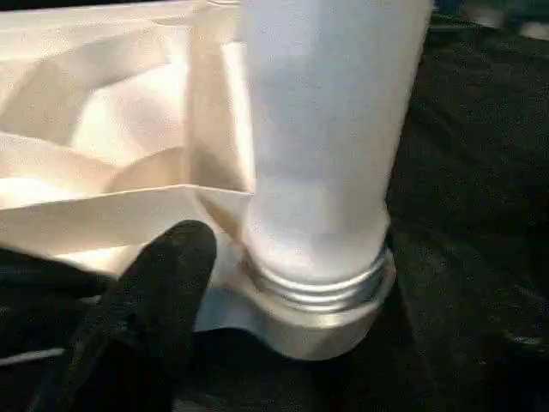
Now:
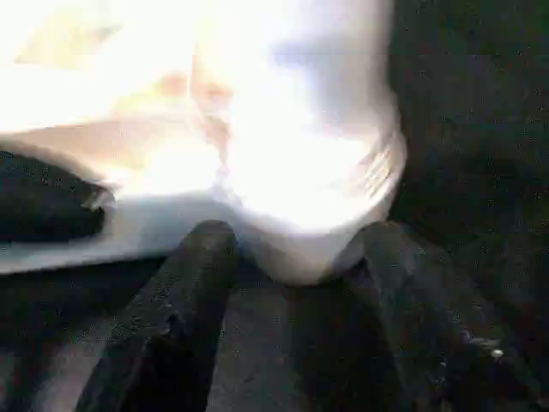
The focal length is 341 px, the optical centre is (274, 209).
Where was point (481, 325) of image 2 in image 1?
on the gripper
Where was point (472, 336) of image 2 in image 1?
on the gripper
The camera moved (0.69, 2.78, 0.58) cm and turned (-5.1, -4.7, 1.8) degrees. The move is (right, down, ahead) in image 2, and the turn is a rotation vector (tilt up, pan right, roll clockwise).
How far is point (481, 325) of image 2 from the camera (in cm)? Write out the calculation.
Match in image 1: it moves with the camera, so can't triangulate
Estimated depth ≈ 6.4 cm
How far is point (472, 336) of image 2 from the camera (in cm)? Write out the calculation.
Match in image 1: it moves with the camera, so can't triangulate
Estimated depth ≈ 6.2 cm
